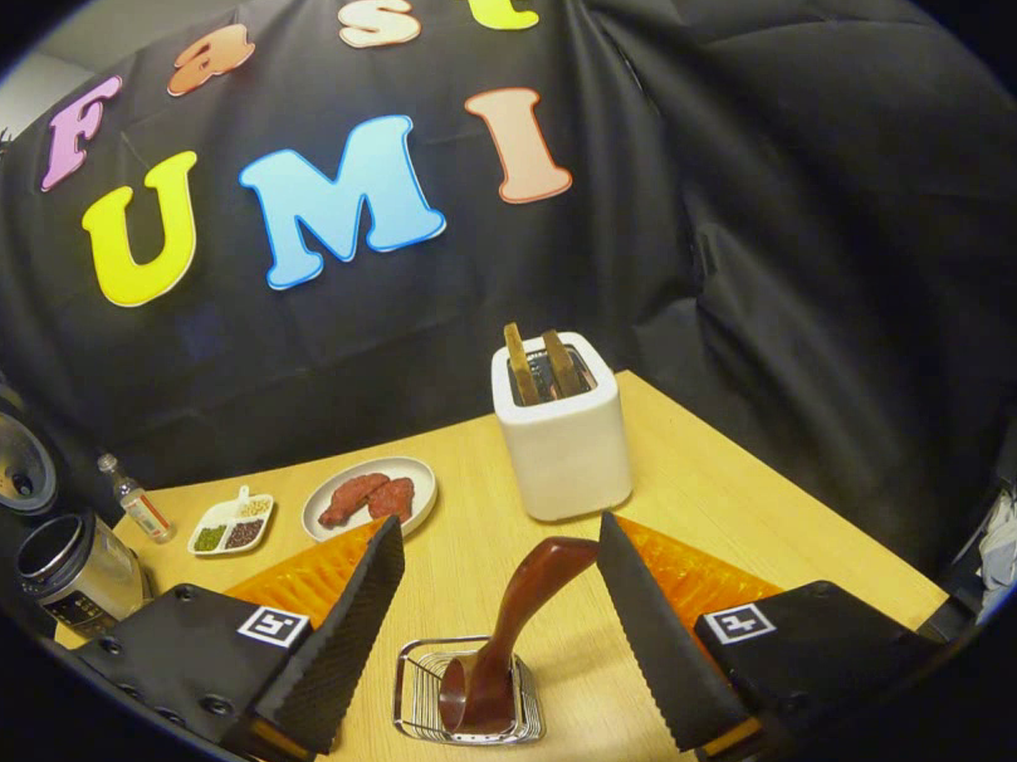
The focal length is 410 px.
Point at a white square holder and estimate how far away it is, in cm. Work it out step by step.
Location: (566, 431)
Endpoints: (506, 442), (620, 410)
Apparent size = √((620 - 506)² + (442 - 410)²) = 118 px
True size ≈ 11.1 cm
Distance from the camera = focal length × true size / apparent size = 410 × 11.1 / 118 = 38.6 cm
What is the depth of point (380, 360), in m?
0.773
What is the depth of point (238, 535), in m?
0.456
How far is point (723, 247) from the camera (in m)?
0.731
